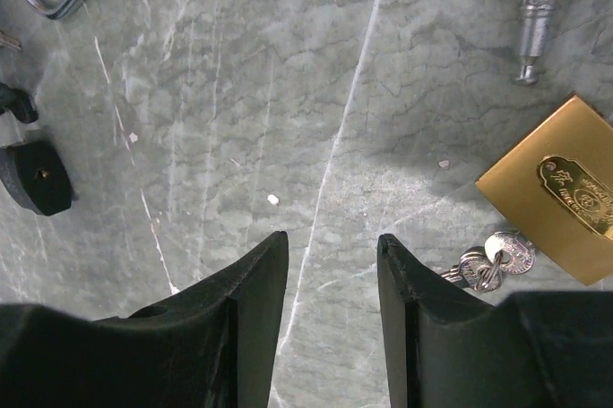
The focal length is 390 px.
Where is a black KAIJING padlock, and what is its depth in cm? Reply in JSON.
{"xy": [29, 165], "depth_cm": 28.7}
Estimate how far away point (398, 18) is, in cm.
14.9
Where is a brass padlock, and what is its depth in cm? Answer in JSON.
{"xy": [588, 198], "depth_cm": 12.7}
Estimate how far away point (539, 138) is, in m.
0.130
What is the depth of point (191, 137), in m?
0.226
